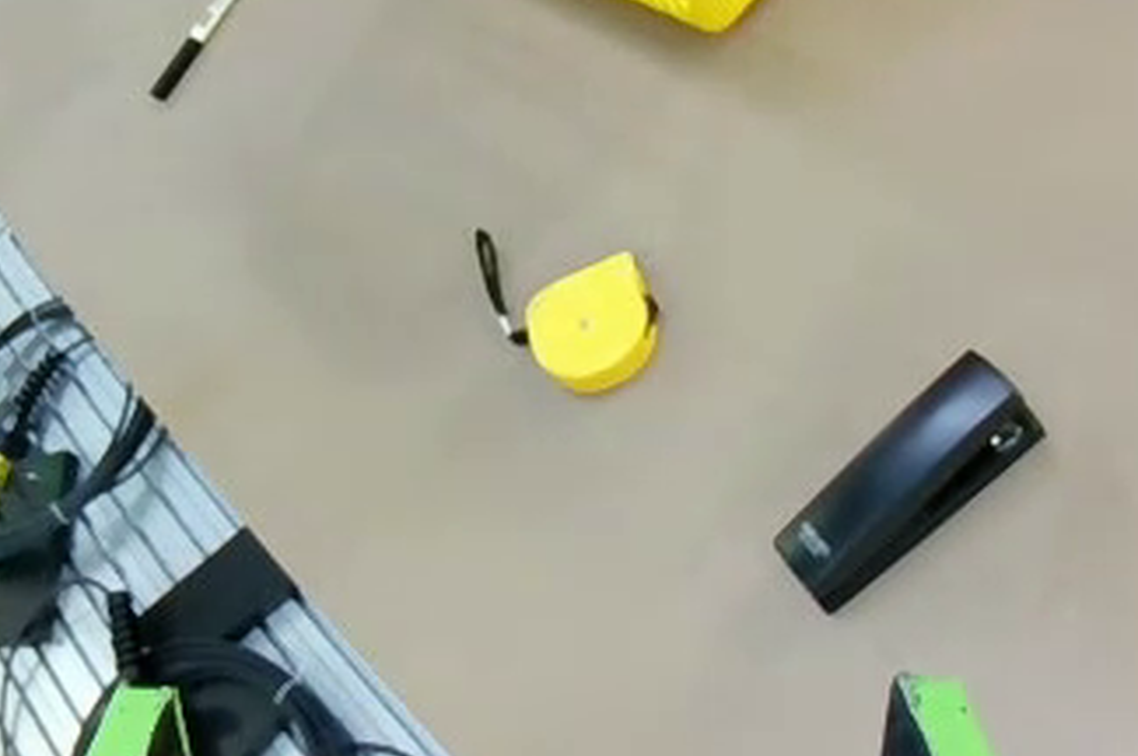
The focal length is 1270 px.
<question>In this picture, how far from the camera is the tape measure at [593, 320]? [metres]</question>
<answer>~0.59 metres</answer>
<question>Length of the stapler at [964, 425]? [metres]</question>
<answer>~0.11 metres</answer>
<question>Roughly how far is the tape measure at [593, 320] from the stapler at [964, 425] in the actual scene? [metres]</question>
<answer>~0.19 metres</answer>
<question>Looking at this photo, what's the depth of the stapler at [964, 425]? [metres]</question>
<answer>~0.47 metres</answer>
